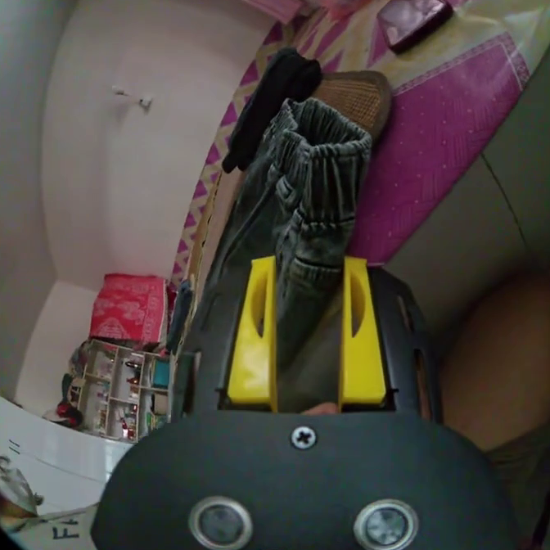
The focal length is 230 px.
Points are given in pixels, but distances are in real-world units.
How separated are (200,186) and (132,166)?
88.4 centimetres

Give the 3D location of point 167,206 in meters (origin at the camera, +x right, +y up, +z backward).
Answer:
(-1.385, 0.832, -2.714)

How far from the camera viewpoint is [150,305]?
10.815 feet

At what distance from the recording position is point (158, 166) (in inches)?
92.53

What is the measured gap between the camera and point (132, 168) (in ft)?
7.587

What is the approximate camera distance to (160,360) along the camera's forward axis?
3.272 meters

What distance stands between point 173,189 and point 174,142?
579 millimetres

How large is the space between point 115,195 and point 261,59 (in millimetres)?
2333

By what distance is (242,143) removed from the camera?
1.939 feet

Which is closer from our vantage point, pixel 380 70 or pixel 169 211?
pixel 380 70

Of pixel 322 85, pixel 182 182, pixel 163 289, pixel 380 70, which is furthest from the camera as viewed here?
pixel 163 289

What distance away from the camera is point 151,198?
261.6 cm

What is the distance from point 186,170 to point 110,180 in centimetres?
103.0

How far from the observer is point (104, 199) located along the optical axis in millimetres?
2500

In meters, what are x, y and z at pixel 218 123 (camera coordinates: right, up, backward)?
(-0.641, 1.557, -2.076)

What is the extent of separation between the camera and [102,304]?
122.47 inches

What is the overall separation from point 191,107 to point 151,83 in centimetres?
54.2

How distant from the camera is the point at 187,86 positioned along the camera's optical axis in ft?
5.848

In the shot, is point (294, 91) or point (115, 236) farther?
point (115, 236)

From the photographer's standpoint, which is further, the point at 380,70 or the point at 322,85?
the point at 322,85

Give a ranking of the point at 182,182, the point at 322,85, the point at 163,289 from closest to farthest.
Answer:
the point at 322,85
the point at 182,182
the point at 163,289

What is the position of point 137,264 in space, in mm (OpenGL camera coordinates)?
(-2165, 125, -3337)

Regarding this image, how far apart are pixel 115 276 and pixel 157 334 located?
50.12 inches
